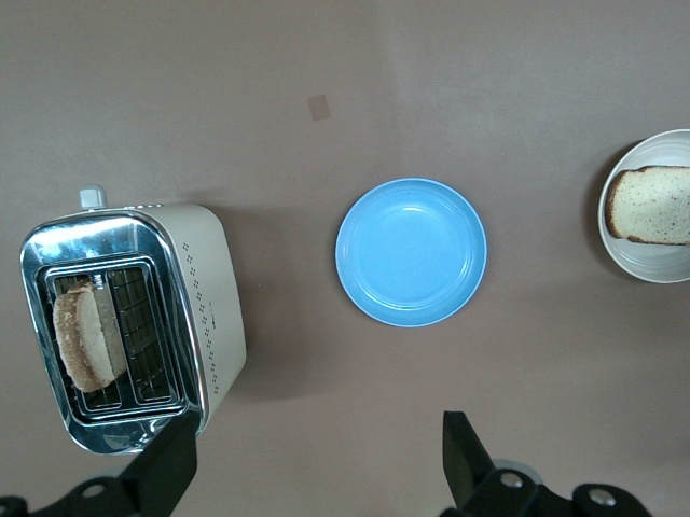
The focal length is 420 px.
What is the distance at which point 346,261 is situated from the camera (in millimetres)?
560

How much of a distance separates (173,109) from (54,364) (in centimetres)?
33.6

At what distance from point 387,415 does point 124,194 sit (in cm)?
48.4

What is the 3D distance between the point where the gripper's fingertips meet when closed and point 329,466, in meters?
0.53

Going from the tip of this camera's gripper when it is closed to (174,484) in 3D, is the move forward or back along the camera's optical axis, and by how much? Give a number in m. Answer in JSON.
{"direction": "back", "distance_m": 0.033}

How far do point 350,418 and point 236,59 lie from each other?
52.0 cm

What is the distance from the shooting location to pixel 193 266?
43.4 cm

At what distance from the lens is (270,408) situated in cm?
61.4

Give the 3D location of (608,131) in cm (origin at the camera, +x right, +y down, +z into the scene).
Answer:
(34.4, -17.3, 54.7)

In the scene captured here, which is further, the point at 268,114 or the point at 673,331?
the point at 673,331

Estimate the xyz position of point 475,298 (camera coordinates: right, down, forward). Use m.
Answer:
(0.179, 0.050, 0.585)

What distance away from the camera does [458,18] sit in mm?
525

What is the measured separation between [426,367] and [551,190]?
0.984 feet

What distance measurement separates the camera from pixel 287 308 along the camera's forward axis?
1.929ft

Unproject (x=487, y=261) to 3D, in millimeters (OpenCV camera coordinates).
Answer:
(192, -3, 576)

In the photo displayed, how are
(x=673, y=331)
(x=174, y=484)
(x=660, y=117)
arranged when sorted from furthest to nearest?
(x=673, y=331) → (x=660, y=117) → (x=174, y=484)

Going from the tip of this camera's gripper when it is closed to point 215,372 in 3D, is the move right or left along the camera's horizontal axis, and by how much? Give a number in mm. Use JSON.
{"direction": "left", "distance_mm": 135}

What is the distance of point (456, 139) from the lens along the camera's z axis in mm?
549

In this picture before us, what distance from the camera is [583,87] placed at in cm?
53.8

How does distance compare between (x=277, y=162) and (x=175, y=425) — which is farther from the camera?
(x=277, y=162)

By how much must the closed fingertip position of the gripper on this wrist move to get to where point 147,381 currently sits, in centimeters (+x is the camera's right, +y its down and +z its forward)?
(-20.0, 6.2, 26.9)

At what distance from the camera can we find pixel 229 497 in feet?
2.10

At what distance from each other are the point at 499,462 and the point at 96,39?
31.91 inches

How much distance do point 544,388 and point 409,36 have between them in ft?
1.72

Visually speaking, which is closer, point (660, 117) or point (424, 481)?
point (660, 117)

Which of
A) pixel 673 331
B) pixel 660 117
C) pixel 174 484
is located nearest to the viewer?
pixel 174 484

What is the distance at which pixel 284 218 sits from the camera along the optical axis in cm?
56.7
